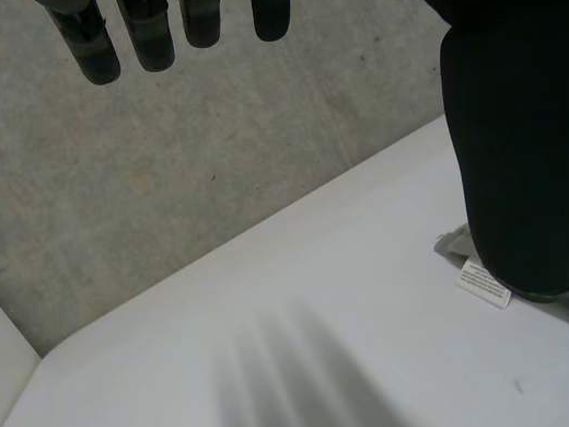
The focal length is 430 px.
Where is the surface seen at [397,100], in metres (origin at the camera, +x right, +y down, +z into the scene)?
(0.193, -0.194, 0.726)

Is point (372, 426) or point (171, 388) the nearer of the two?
point (372, 426)

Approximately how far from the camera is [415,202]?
0.509 metres

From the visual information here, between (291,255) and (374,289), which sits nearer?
(374,289)

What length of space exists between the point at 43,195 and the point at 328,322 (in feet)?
1.546

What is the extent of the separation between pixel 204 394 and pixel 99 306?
365 millimetres

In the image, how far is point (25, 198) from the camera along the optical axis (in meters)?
0.614

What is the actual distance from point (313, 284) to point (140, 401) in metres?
0.199

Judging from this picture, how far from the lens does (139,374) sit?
1.473ft

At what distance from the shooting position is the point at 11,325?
2.019ft

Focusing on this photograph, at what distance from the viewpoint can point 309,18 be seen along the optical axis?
0.664m

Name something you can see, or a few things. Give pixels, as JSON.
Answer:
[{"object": "white label", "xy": [483, 284]}]

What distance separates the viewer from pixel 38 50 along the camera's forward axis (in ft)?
1.909

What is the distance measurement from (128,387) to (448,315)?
0.319 meters

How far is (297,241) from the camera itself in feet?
1.859

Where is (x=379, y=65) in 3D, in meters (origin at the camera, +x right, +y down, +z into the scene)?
(0.158, -0.247, 0.707)

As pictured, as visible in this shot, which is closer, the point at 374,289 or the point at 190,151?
the point at 374,289

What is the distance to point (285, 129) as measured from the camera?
2.252 feet
